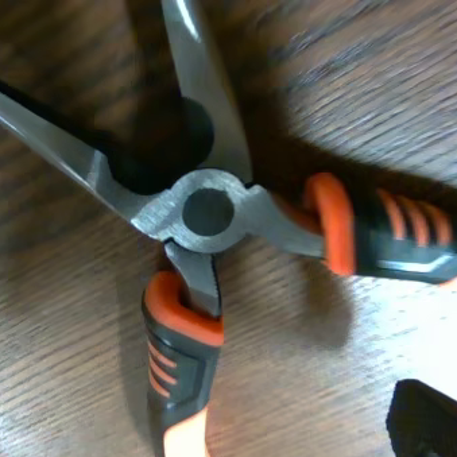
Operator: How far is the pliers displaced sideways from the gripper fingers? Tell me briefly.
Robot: Best guess: 3.6 centimeters to the right.
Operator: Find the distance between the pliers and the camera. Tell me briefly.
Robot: 7.7 centimeters or so.
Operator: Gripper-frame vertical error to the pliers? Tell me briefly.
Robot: Nudge it 4.0 centimeters up.
